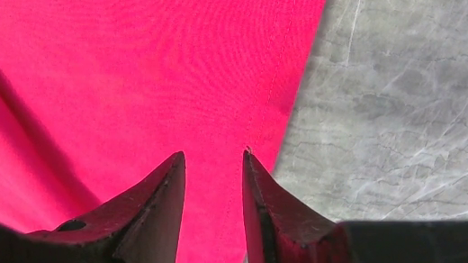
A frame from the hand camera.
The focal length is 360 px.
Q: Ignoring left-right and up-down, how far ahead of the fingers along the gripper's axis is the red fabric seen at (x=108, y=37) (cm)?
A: 6.9 centimeters
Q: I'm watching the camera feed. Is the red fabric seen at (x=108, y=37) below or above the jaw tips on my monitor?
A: Above
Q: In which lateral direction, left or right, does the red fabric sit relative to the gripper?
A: Left
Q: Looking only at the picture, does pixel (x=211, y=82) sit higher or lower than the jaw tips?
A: Higher
